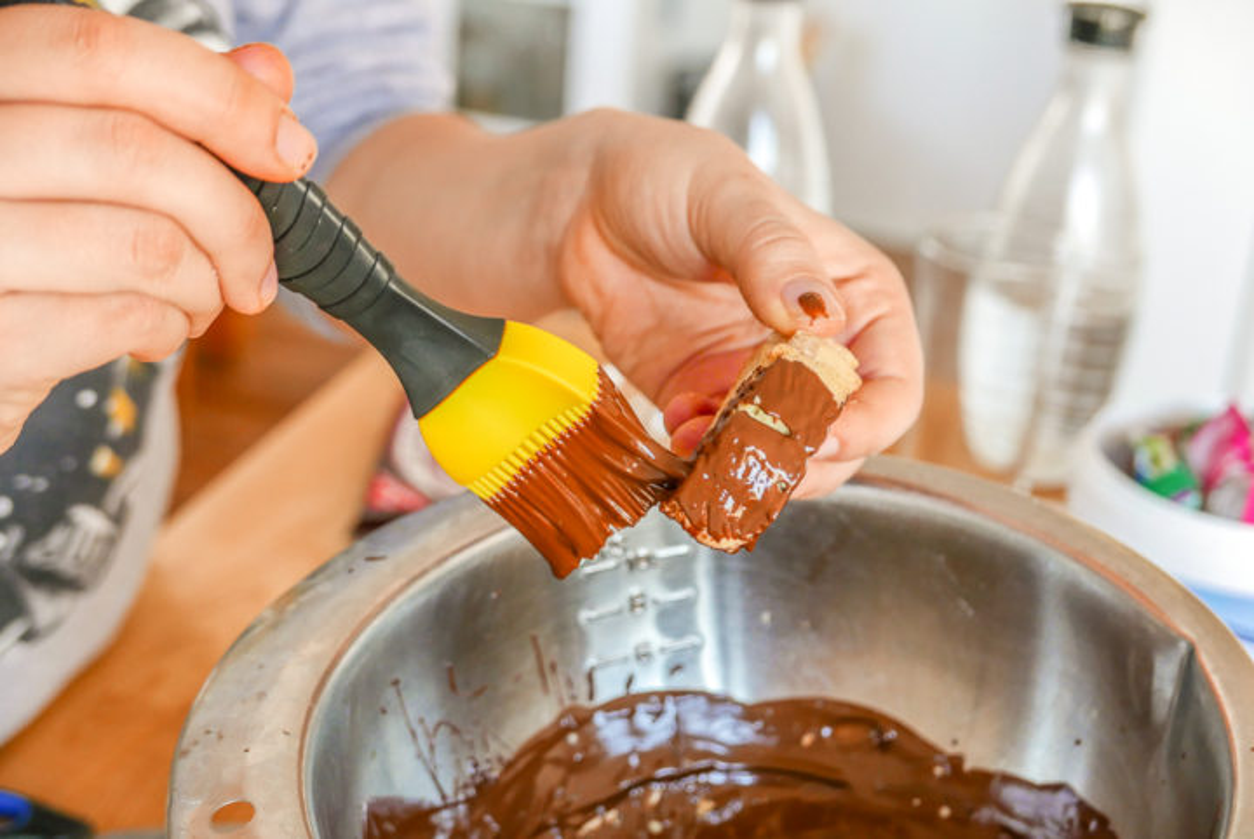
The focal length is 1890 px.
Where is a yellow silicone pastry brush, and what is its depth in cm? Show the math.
Location: (483, 390)
Opposite edges: (242, 178), (636, 519)
Apparent size = sqrt((636 - 242)^2 + (519 - 178)^2) = 521 px
Real size: about 14.0 cm
Distance = focal length * real size / apparent size = 1890 * 14.0 / 521 = 50.8 cm
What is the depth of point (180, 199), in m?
0.449
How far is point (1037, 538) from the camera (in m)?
0.549
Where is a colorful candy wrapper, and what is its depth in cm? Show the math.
Location: (1164, 470)
Opposite edges: (1134, 437), (1199, 509)
Apparent size = sqrt((1199 - 1134)^2 + (509 - 437)^2) = 97 px
Real size: about 3.4 cm
Distance = focal length * real size / apparent size = 1890 * 3.4 / 97 = 66.2 cm
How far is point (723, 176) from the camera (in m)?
0.571
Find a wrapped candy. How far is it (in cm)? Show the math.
Location: (1223, 463)
Opposite edges: (1216, 416), (1233, 517)
Apparent size = sqrt((1233 - 1216)^2 + (517 - 416)^2) = 102 px
Real size: about 3.6 cm
Distance = focal length * real size / apparent size = 1890 * 3.6 / 102 = 66.7 cm
